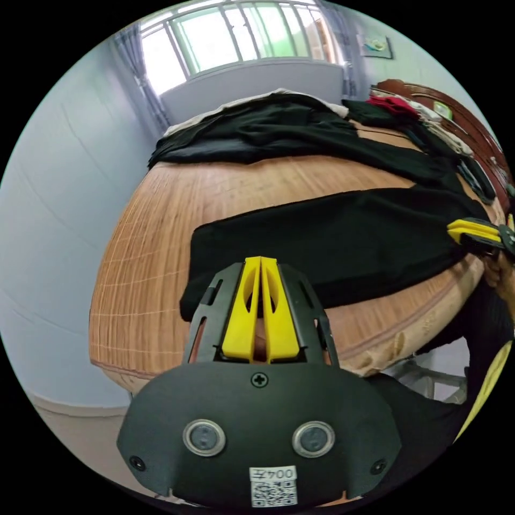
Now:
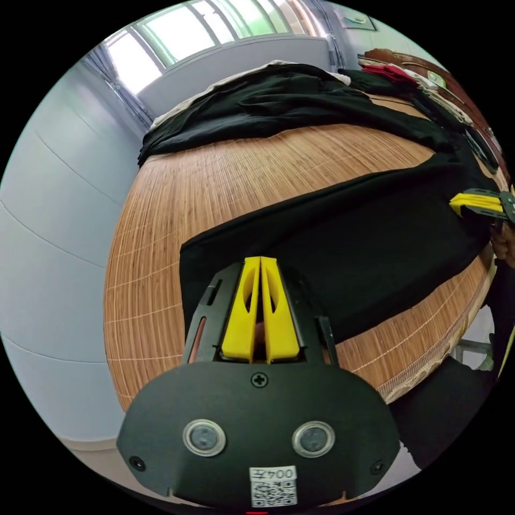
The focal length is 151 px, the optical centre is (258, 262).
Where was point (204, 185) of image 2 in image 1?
[191, 198]
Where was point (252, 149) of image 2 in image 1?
[234, 174]
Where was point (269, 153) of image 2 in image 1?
[243, 178]
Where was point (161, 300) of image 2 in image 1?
[141, 275]
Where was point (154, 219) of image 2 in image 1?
[150, 217]
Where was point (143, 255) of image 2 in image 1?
[136, 242]
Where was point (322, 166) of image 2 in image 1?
[278, 192]
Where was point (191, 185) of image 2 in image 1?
[183, 196]
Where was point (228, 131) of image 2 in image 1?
[221, 154]
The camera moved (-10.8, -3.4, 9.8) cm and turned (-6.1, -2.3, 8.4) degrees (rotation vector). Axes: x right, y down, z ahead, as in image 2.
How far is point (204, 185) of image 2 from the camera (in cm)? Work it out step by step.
Match in image 1: (191, 198)
Lens distortion: too large to triangulate
Depth by eye: about 37.6 cm
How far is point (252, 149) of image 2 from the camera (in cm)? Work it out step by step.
Match in image 1: (234, 174)
Lens distortion: too large to triangulate
Depth by eye: about 38.5 cm
